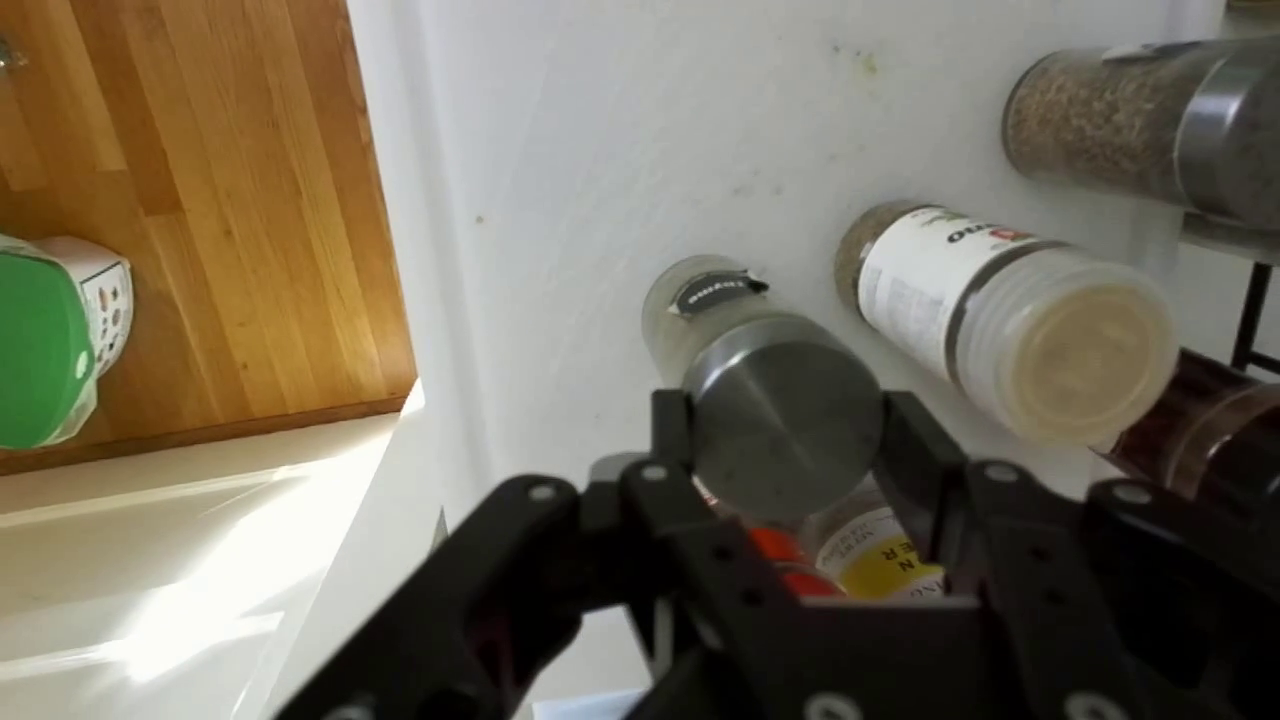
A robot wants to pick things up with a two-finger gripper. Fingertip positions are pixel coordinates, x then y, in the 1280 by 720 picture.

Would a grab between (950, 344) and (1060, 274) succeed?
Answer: No

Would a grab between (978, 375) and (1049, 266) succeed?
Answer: No

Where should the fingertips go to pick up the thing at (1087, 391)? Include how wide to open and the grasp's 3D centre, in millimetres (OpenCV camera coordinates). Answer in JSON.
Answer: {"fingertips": [[941, 428], [1091, 205]], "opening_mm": 67, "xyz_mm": [96, -11, 191]}

